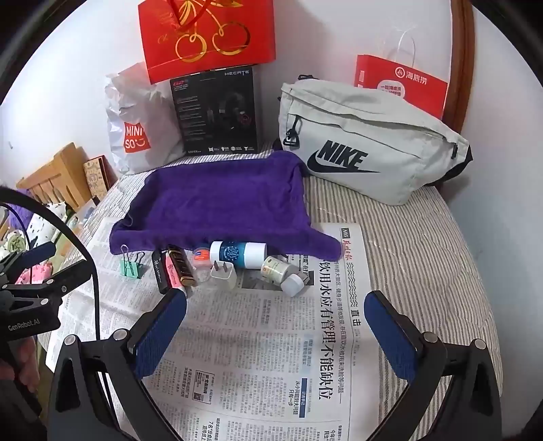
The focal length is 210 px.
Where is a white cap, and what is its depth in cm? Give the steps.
Location: (293, 284)
Edges: (284, 293), (300, 277)
Size in pixels = √((300 - 284)² + (293 - 277)²) = 23 px
Physical size ≈ 2.8 cm
Distance from the camera = focal length · physical size / size in pixels = 210 · 2.8 / 23 = 25.6 cm
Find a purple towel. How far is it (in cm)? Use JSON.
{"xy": [221, 200], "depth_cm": 38.3}
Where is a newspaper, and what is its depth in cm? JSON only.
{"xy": [272, 339], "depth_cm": 21.4}
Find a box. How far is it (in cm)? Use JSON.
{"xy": [217, 112], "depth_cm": 43.0}
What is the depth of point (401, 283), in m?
0.26
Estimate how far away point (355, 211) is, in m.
0.36
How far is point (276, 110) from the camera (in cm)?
49.0
